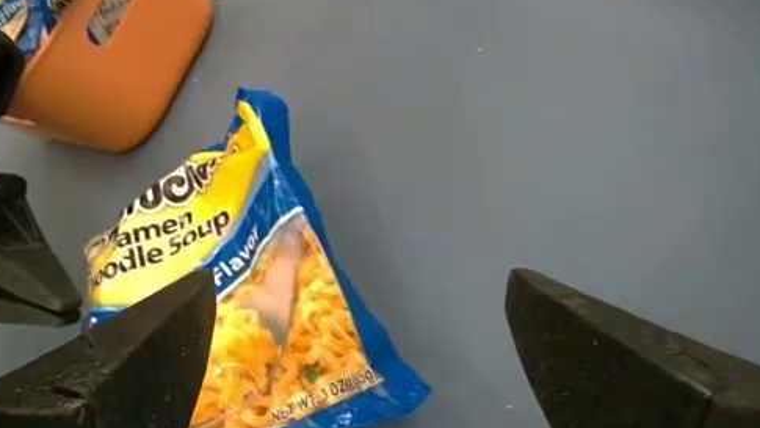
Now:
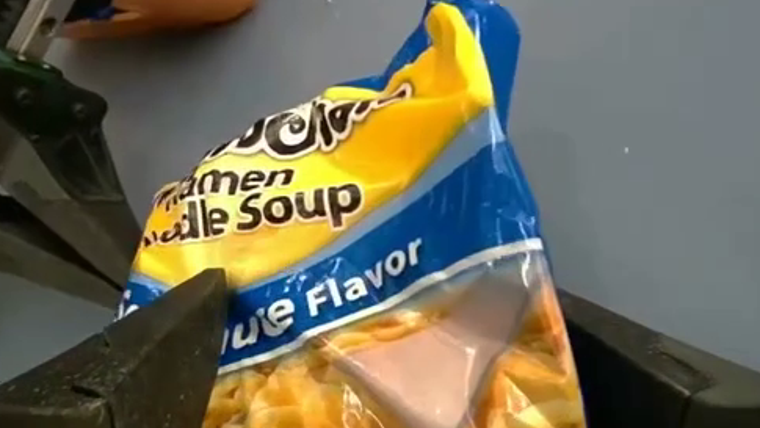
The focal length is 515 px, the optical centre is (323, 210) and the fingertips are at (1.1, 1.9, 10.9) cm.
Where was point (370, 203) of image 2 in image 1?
[234, 218]
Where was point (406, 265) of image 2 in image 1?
[255, 242]
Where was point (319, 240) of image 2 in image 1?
[212, 246]
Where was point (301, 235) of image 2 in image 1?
[203, 247]
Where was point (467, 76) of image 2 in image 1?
[255, 137]
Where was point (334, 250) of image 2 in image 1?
[220, 247]
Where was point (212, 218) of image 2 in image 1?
[151, 255]
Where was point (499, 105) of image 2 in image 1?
[276, 149]
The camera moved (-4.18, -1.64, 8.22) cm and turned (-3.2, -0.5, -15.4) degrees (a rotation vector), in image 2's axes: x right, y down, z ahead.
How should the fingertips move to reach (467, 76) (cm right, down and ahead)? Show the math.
Same point in image 1: (255, 137)
Lens distortion: small
Corrected for the turn = (255, 137) rotated by (3.2, 0.5, 15.4) degrees = (285, 93)
Shift in x = 285 - 467 = -182 px
Pixels from centre = 285 - 323 = -38 px
Depth = (focal length * move right - pixels from centre * move ahead) / shift = (515 * (-4.18) - (-38) * 8.22) / (-182) = (-2152.7 - (-312.36)) / (-182) = -1840.34 / (-182) = 10.1 cm
Right of the camera = (x - centre x) * depth / focal length = (467 - 323) * 10.1 / 515 = 2.8 cm
Down from the camera = (y - centre y) * depth / focal length = (76 - 210) * 10.1 / 515 = -2.6 cm
Offset = (right, down, depth) - fingertips = (2.8, -2.6, 10.1) - (1.1, 1.9, 10.9) = (1.7, -4.5, -0.8) cm
Between the fingers? no
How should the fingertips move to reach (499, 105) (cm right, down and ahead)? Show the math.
Same point in image 1: (276, 149)
Lens distortion: small
Corrected for the turn = (276, 149) rotated by (3.2, 0.5, 15.4) degrees = (302, 110)
Shift in x = 302 - 499 = -197 px
Pixels from centre = 302 - 323 = -21 px
Depth = (focal length * move right - pixels from centre * move ahead) / shift = (515 * (-4.18) - (-21) * 8.22) / (-197) = (-2152.7 - (-172.62)) / (-197) = -1980.08 / (-197) = 10.1 cm
Right of the camera = (x - centre x) * depth / focal length = (499 - 323) * 10.1 / 515 = 3.5 cm
Down from the camera = (y - centre y) * depth / focal length = (105 - 210) * 10.1 / 515 = -2.1 cm
Offset = (right, down, depth) - fingertips = (3.5, -2.1, 10.1) - (1.1, 1.9, 10.9) = (2.4, -4.0, -0.8) cm
Between the fingers? no
